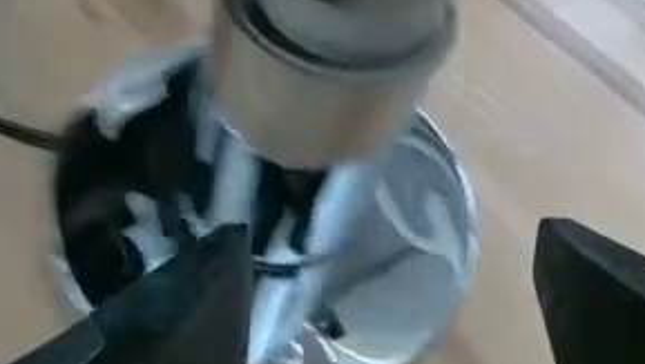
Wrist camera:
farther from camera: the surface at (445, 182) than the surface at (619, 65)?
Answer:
nope
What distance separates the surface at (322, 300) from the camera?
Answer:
around 168 mm
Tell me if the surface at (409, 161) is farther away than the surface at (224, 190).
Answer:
yep
